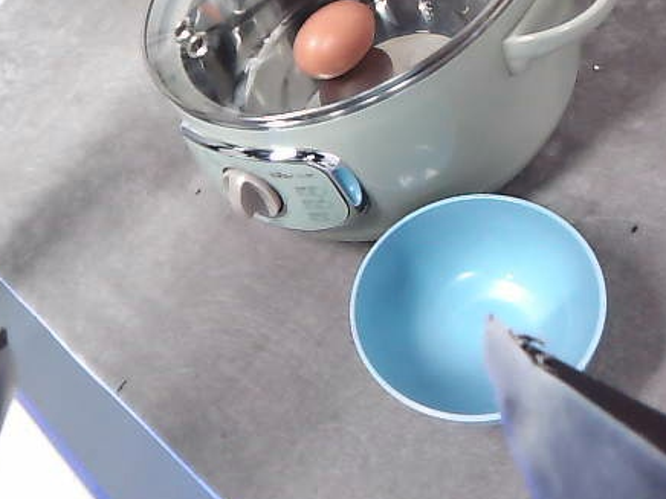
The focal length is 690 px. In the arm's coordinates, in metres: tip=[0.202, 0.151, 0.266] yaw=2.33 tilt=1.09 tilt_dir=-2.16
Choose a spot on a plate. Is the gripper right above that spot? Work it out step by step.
Plate: at (376, 309)
Where the gripper would land: below the picture
Error right in the picture: about -0.016 m
Error up in the picture: about 0.134 m
Picture right, in the arm's axes = (cos(yaw), sin(yaw)) = (cos(2.33), sin(2.33)) = (-0.688, 0.725)
Picture up, in the arm's axes = (-sin(yaw), cos(yaw)) = (-0.725, -0.688)
Move = error right * picture right + error up * picture up = -0.016 * (-0.688, 0.725) + 0.134 * (-0.725, -0.688) = (-0.086, -0.104) m
Target = tip + move = (0.202, 0.151) + (-0.086, -0.104) = (0.116, 0.047) m
Distance to move = sqrt((-0.086)^2 + (-0.104)^2) = 0.135 m
Lined up (within 0.02 m)? 0.135 >= 0.02, so no
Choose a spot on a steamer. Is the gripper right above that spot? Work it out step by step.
Steamer: at (426, 156)
Where the gripper would land: below the picture
Error right in the picture: about 0.030 m
Error up in the picture: about 0.183 m
Picture right, in the arm's axes = (cos(yaw), sin(yaw)) = (cos(2.33), sin(2.33)) = (-0.688, 0.725)
Picture up, in the arm's axes = (-sin(yaw), cos(yaw)) = (-0.725, -0.688)
Move = error right * picture right + error up * picture up = 0.030 * (-0.688, 0.725) + 0.183 * (-0.725, -0.688) = (-0.153, -0.104) m
Target = tip + move = (0.202, 0.151) + (-0.153, -0.104) = (0.049, 0.047) m
Distance to move = sqrt((-0.153)^2 + (-0.104)^2) = 0.185 m
Lined up (within 0.02 m)? 0.185 >= 0.02, so no
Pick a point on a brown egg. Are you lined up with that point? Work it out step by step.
Brown egg: at (335, 38)
Where the gripper would land: below the picture
Error right in the picture: about -0.011 m
Error up in the picture: about 0.297 m
Picture right, in the arm's axes = (cos(yaw), sin(yaw)) = (cos(2.33), sin(2.33)) = (-0.688, 0.725)
Picture up, in the arm's axes = (-sin(yaw), cos(yaw)) = (-0.725, -0.688)
Move = error right * picture right + error up * picture up = -0.011 * (-0.688, 0.725) + 0.297 * (-0.725, -0.688) = (-0.208, -0.212) m
Target = tip + move = (0.202, 0.151) + (-0.208, -0.212) = (-0.006, -0.061) m
Distance to move = sqrt((-0.208)^2 + (-0.212)^2) = 0.297 m
Lined up (within 0.02 m)? 0.297 >= 0.02, so no
